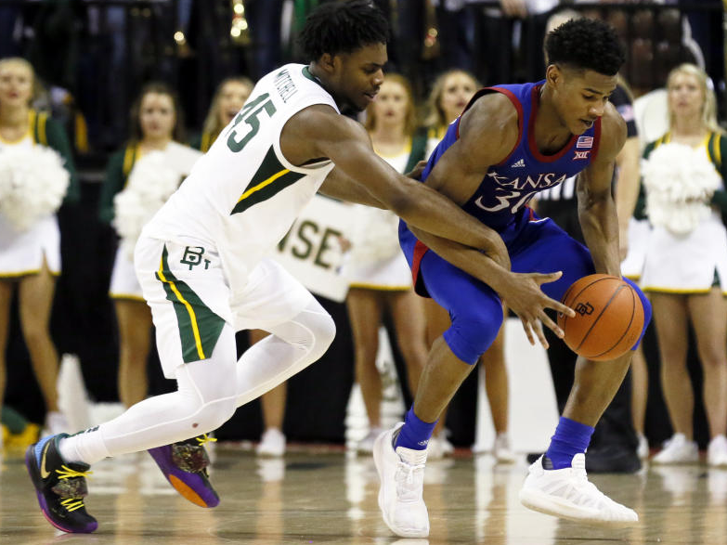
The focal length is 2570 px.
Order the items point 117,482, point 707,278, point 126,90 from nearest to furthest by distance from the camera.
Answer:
point 117,482
point 707,278
point 126,90

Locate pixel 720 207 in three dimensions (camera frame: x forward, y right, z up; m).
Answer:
(14.11, 1.97, 0.36)

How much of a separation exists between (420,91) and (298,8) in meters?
0.96

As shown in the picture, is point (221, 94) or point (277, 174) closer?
point (277, 174)

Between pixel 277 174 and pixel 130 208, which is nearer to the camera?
pixel 277 174

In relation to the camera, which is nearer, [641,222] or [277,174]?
[277,174]

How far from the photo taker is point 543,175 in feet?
27.2

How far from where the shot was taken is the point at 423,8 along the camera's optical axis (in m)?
16.7

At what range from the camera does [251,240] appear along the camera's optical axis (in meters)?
8.43

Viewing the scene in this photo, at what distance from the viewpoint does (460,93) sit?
14.3 m

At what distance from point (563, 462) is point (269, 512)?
146 centimetres

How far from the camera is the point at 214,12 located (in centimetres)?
1697

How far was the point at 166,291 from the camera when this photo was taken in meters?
8.31

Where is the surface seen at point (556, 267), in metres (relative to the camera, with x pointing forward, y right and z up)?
(8.54, 0.64, 0.02)

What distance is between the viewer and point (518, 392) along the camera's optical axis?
15.0 m

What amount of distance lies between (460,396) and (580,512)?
7470 mm

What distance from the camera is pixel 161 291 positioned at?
8.36m

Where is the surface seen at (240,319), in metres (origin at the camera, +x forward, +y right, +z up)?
(8.86, -0.43, -0.16)

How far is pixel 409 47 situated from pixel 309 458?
339 cm

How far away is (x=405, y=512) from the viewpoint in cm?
812

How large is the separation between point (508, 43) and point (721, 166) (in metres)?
2.38

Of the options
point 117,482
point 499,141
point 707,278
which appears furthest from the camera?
point 707,278

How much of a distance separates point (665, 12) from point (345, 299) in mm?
2593
